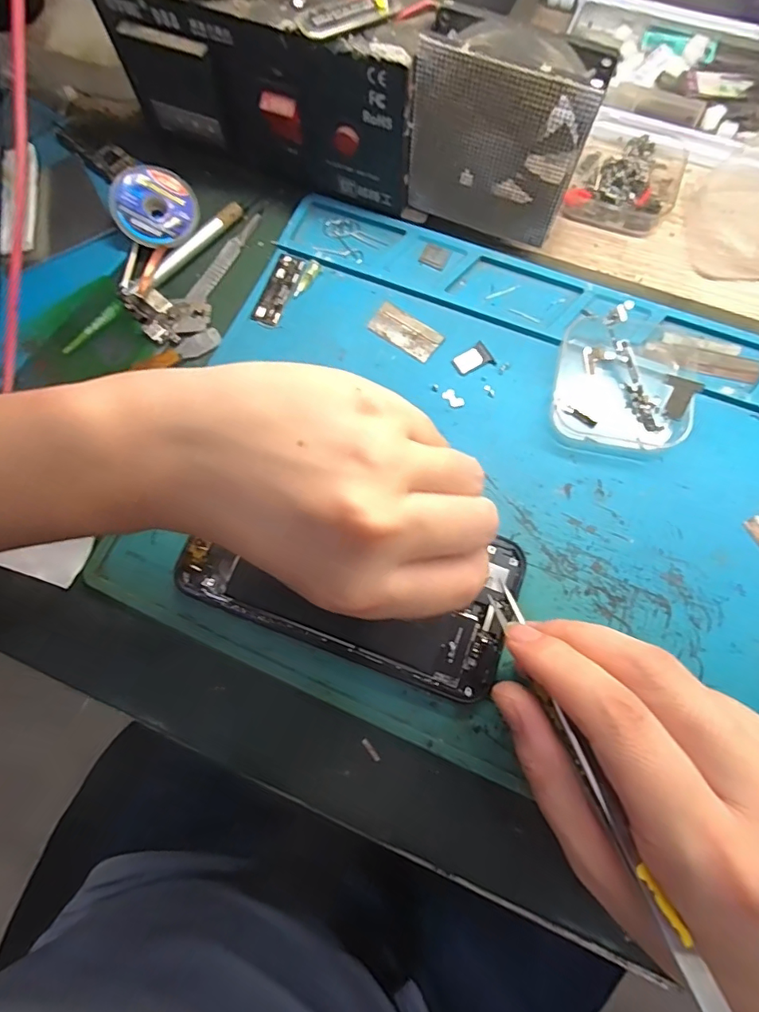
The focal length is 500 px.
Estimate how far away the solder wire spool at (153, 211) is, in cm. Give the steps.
Opposite edges: (108, 206), (199, 207)
Physical size ≈ 5.1 cm
Size in pixels = √((199 − 108)² + (207 − 206)²) = 91 px
Depth = focal length × physical size / size in pixels = 500 × 5.1 / 91 = 28.0 cm
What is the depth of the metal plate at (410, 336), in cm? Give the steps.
Opposite edges: (375, 313), (435, 351)
Physical size ≈ 3.8 cm
Size in pixels = √((435 − 375)² + (351 − 313)²) = 71 px
Depth = focal length × physical size / size in pixels = 500 × 3.8 / 71 = 26.8 cm
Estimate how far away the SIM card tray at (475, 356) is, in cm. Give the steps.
Opposite edges: (456, 371), (488, 351)
Physical size ≈ 2.0 cm
Size in pixels = √((488 − 456)² + (371 − 351)²) = 38 px
Depth = focal length × physical size / size in pixels = 500 × 2.0 / 38 = 26.3 cm
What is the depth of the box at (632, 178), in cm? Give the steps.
Opposite edges: (575, 167), (678, 196)
Physical size ≈ 6.1 cm
Size in pixels = √((678 − 575)² + (196 − 167)²) = 107 px
Depth = focal length × physical size / size in pixels = 500 × 6.1 / 107 = 28.5 cm
